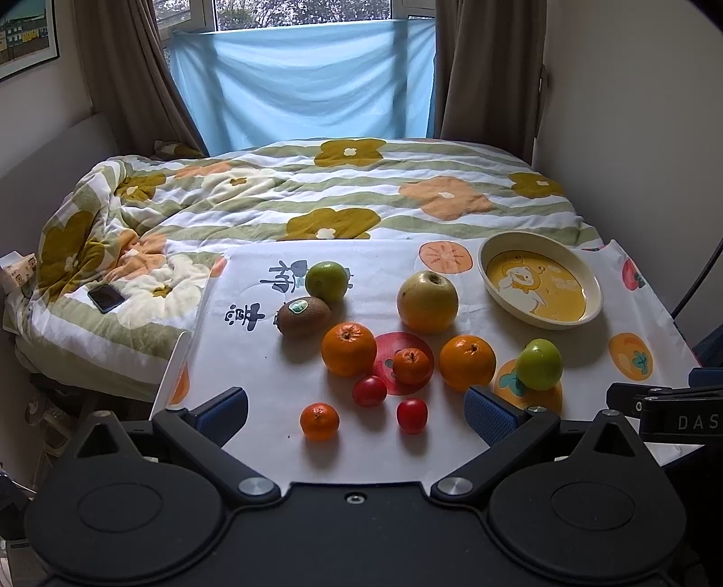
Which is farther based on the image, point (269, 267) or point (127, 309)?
point (127, 309)

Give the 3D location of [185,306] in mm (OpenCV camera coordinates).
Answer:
(-376, -15, 678)

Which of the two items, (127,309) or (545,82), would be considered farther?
(545,82)

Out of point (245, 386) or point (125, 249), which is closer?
point (245, 386)

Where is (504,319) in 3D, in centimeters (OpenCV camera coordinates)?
(18.8, 0.8, 39.8)

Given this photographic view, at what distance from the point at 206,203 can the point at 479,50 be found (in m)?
1.280

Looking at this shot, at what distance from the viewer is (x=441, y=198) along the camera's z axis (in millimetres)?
950

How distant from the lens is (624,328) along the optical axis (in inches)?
14.90

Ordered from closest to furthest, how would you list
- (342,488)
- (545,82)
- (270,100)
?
1. (342,488)
2. (545,82)
3. (270,100)

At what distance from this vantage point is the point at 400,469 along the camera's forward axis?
0.281 meters

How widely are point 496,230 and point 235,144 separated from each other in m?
1.364

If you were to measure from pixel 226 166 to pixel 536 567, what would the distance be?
1.330m

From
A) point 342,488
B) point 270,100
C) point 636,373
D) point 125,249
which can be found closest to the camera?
point 342,488

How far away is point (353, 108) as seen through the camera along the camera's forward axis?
1426 millimetres

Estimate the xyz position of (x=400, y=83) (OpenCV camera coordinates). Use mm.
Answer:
(214, -1110, 1341)

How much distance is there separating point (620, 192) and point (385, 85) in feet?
3.767

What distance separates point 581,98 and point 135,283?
1642 mm

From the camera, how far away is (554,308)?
0.401 meters

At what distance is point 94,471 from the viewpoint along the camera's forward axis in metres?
0.053

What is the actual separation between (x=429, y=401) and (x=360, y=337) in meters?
0.096

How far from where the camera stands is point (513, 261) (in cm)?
46.7

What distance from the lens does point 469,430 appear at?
0.304 metres

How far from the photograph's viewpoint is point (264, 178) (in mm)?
1076
